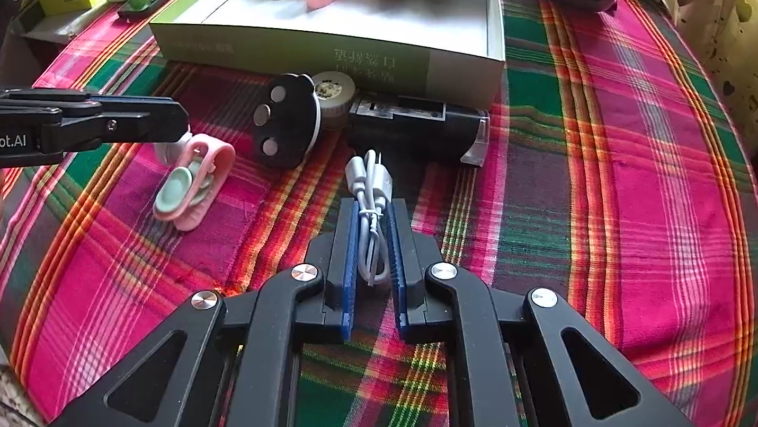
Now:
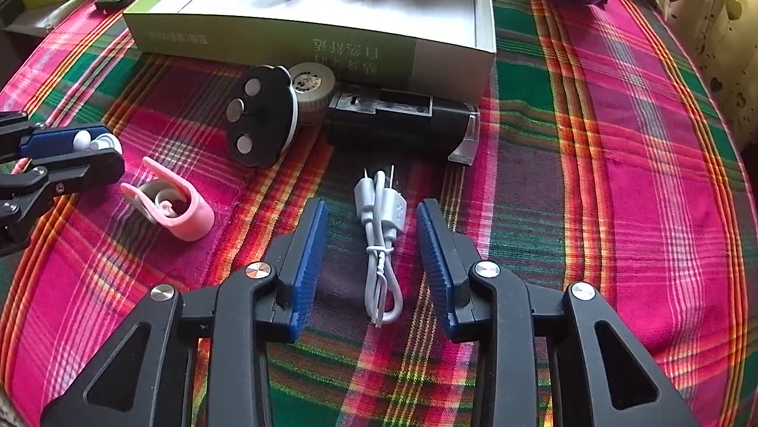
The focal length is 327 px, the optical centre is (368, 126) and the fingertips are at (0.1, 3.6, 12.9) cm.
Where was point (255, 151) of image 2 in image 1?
[280, 154]
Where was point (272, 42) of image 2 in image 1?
[295, 51]
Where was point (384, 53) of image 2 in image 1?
[401, 63]
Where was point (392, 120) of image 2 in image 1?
[408, 124]
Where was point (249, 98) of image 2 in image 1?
[275, 104]
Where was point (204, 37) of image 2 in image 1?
[229, 46]
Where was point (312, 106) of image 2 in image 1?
[333, 112]
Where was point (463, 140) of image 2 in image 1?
[474, 143]
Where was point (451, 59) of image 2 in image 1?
[464, 67]
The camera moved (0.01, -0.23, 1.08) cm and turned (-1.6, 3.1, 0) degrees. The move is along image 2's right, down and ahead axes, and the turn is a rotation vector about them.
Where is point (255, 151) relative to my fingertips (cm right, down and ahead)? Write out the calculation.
In image 1: (280, 154)
Lens distortion: small
With the camera's turn undone = (280, 154) rotated by (1.6, -3.1, 0) degrees = (261, 145)
Shift in x = 261 − 255 = 6 px, too small to triangulate
Depth ≈ 13.6 cm
Right of the camera ≈ -5.0 cm
Down from the camera ≈ 1.1 cm
Offset = (right, down, depth) − fingertips = (-5.0, 1.1, 13.6) − (0.1, 3.6, 12.9) = (-5.1, -2.5, 0.7) cm
If I closed now, would that point be between the fingertips? no
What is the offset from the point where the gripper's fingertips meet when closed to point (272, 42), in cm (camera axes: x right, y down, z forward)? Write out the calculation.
In image 1: (295, 51)
Lens distortion: small
With the camera's turn undone = (295, 51) rotated by (1.6, -3.1, 0) degrees = (276, 40)
Shift in x = 276 − 272 = 4 px, too small to triangulate
Depth ≈ 16.3 cm
Right of the camera ≈ -5.1 cm
Down from the camera ≈ -4.4 cm
Offset = (right, down, depth) − fingertips = (-5.1, -4.4, 16.3) − (0.1, 3.6, 12.9) = (-5.2, -8.0, 3.4) cm
If I closed now, would that point be between the fingertips? no
